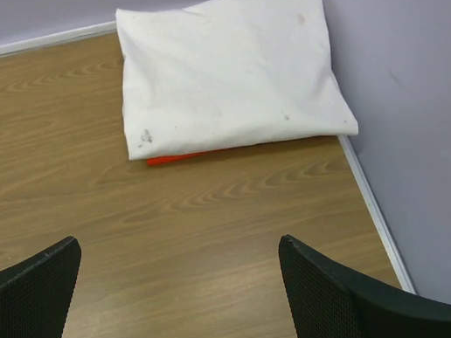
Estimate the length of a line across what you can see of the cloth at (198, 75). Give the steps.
Actual span ≈ 26.3 cm
Endpoints: (123, 85), (330, 60)
Span in the image = √((330 − 123)² + (85 − 60)²) = 209 px
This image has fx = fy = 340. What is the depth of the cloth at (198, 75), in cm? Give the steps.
Distance from the camera = focal length × actual span ÷ span in the image = 340 × 26.3 ÷ 209 = 42.8 cm
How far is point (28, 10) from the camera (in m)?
0.488
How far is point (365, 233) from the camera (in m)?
0.388
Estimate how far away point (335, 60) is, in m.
0.468
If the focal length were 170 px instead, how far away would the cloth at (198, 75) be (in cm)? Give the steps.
Distance from the camera = focal length × actual span ÷ span in the image = 170 × 26.3 ÷ 209 = 21.4 cm
